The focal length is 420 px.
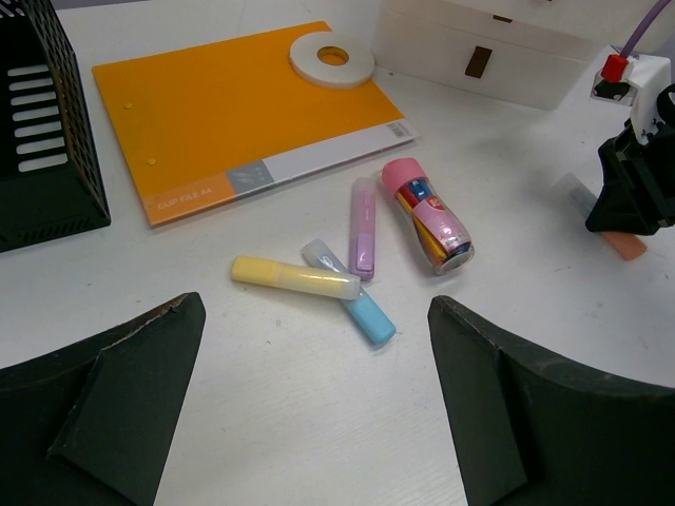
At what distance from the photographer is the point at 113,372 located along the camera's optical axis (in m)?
0.09

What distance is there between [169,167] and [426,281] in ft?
0.94

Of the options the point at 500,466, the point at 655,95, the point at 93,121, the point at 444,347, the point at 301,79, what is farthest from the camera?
the point at 301,79

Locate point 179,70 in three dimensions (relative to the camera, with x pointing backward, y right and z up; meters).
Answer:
(-0.500, -0.182, 0.227)

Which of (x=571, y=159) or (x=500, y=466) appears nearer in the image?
(x=500, y=466)

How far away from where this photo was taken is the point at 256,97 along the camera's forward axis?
490mm

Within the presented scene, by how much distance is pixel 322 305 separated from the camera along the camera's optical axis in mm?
387

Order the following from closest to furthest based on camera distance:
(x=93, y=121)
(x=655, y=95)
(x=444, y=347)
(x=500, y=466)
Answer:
(x=500, y=466) → (x=444, y=347) → (x=655, y=95) → (x=93, y=121)

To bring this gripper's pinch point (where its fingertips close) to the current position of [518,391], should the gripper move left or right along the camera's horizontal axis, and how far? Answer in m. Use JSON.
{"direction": "right", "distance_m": 0.042}

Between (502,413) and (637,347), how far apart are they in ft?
1.39

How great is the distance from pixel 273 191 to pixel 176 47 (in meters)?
0.26

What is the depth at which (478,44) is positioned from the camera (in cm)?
49.8

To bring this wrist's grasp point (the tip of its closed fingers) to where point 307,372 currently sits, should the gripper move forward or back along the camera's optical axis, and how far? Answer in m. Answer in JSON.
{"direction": "forward", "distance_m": 0.208}

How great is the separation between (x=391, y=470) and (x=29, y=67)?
1.913 feet

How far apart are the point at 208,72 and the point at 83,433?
507 millimetres

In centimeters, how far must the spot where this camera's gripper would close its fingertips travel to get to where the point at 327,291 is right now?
22.0

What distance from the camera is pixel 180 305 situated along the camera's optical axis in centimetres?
13.0

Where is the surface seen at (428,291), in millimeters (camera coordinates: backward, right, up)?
(-407, 98, -34)

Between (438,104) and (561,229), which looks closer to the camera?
(561,229)

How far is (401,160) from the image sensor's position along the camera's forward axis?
1.429 feet

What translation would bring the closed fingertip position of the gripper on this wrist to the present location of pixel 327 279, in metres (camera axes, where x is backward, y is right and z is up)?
(-0.221, 0.004, -0.004)

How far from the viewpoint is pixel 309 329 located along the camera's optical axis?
375 mm

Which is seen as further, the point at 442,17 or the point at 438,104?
the point at 438,104

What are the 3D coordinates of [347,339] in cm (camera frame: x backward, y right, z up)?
(-37.5, 1.6, -7.5)

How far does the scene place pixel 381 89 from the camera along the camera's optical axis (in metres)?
0.54

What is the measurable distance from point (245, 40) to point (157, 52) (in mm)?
112

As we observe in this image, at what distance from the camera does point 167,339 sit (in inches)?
4.68
